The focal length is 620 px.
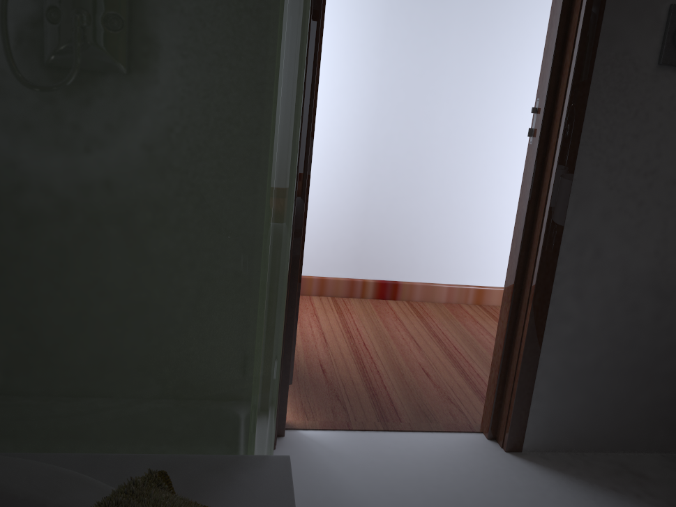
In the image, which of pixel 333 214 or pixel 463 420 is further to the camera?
pixel 333 214

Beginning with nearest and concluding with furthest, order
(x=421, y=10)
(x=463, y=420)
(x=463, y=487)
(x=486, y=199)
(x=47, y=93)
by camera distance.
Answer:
(x=47, y=93)
(x=463, y=487)
(x=463, y=420)
(x=421, y=10)
(x=486, y=199)

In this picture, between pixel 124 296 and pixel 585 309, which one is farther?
pixel 585 309

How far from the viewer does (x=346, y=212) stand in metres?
3.38

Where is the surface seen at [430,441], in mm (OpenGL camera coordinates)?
(307, -620, -2040)

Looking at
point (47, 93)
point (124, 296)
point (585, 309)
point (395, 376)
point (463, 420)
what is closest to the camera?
point (47, 93)

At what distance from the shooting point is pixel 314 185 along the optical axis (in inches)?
131

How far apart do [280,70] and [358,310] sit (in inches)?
95.7

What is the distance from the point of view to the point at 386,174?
3.36 m

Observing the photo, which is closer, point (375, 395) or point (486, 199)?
point (375, 395)

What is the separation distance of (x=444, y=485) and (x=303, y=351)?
3.32 ft

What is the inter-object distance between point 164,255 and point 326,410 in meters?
1.34

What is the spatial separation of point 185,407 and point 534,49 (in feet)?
9.66

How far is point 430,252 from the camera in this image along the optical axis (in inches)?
138

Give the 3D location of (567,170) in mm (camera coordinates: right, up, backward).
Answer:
(673, 243, -1808)

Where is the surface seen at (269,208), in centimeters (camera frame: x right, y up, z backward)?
(-11, 7, -97)

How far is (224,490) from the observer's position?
3.11 feet

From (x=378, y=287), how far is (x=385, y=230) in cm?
33

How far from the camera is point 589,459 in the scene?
2.02 meters

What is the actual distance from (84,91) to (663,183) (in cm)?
166

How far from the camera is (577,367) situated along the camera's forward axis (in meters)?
1.98

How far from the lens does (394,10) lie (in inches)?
124

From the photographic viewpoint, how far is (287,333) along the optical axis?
1895mm
